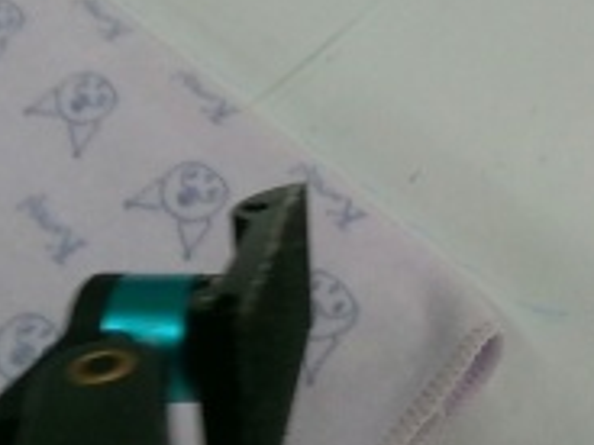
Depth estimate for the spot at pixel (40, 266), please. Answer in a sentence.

As far as I can tell, the spot at pixel (40, 266) is 223 millimetres from the camera.

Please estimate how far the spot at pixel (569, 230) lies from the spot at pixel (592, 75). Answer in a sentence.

Going straight from the spot at pixel (569, 230) to the spot at pixel (592, 75) covers 58 millimetres.

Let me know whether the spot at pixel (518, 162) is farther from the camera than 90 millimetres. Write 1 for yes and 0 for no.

1

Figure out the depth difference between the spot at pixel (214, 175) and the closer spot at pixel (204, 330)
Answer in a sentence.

The spot at pixel (214, 175) is more remote from the camera than the spot at pixel (204, 330) by 147 millimetres.

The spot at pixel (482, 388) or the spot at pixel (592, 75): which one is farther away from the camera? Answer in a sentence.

Of the spot at pixel (482, 388) and the spot at pixel (592, 75), the one with the larger depth is the spot at pixel (592, 75).

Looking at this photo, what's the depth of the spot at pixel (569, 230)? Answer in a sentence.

Seen from the camera, the spot at pixel (569, 230) lies at a depth of 199 millimetres.

